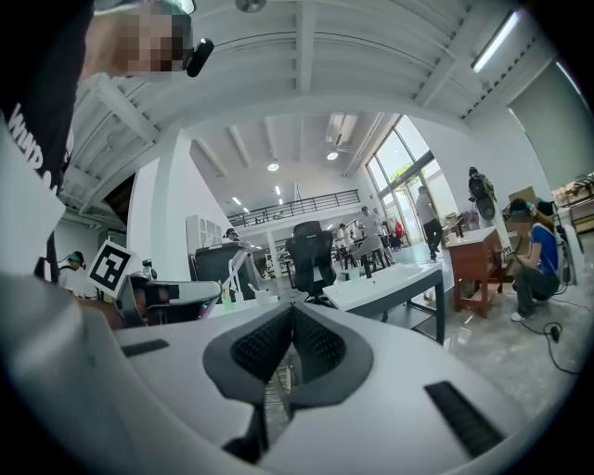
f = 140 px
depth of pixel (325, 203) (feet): 21
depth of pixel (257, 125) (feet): 15
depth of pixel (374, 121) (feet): 12
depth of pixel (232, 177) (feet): 20
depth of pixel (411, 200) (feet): 13
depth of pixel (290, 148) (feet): 19
